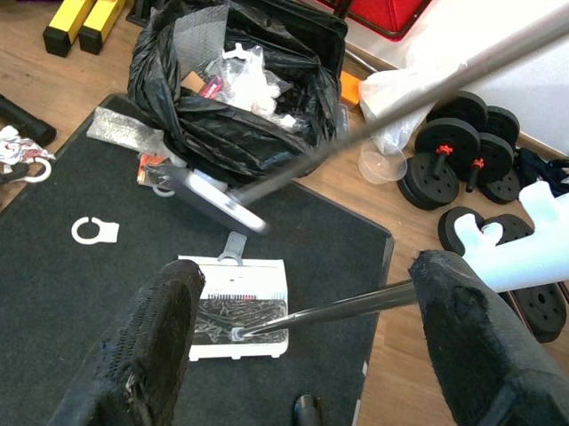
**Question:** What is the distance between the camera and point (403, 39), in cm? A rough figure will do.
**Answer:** The camera is 124 centimetres from point (403, 39).

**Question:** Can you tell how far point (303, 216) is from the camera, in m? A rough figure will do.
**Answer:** About 1.02 metres from the camera.

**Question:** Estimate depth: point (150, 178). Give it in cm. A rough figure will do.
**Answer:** Point (150, 178) sits about 90 centimetres away.

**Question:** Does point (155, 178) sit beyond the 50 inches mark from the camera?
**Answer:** Nope

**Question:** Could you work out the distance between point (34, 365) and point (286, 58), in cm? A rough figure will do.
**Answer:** Approximately 88 centimetres.

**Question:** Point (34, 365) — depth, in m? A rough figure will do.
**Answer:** Depth: 0.68 metres.

